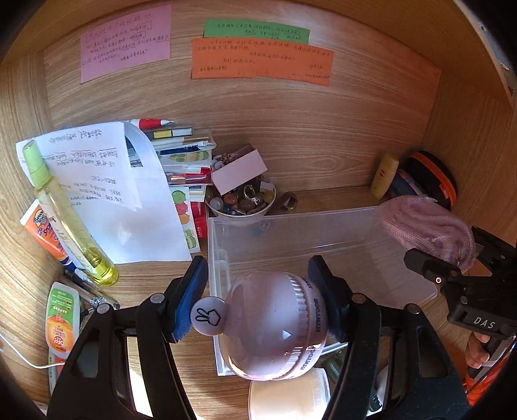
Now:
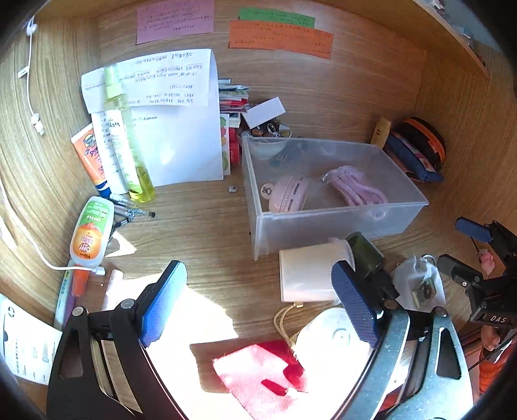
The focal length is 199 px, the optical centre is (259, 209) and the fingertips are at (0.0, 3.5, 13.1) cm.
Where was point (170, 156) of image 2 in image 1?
[126, 237]
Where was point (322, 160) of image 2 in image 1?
[310, 231]
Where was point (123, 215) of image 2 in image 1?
[89, 301]
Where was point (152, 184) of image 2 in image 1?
[115, 264]
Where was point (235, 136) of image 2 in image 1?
[201, 209]
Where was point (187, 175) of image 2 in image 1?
[150, 255]
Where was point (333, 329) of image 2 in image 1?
out of view
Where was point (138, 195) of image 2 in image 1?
[99, 281]
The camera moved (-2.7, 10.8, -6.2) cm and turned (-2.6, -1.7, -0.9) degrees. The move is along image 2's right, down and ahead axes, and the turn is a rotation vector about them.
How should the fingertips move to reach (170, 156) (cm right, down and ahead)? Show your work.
In image 1: (126, 237)
Lens distortion: too large to triangulate
Estimated depth ≈ 28.0 cm
Right of the camera ≈ -13.8 cm
Down from the camera ≈ -8.2 cm
From the fingertips = (right, down, depth) − fingertips = (-13.8, -8.2, 28.0) − (0.0, 3.5, 13.1) = (-13.8, -11.7, 14.9) cm
Is that point where the fingertips would close? no
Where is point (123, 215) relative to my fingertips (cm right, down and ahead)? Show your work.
In image 1: (89, 301)
Lens distortion: too large to triangulate
Estimated depth ≈ 25.1 cm
Right of the camera ≈ -20.5 cm
Down from the camera ≈ 0.9 cm
From the fingertips = (right, down, depth) − fingertips = (-20.5, 0.9, 25.1) − (0.0, 3.5, 13.1) = (-20.5, -2.6, 12.0) cm
Is that point where the fingertips would close? no
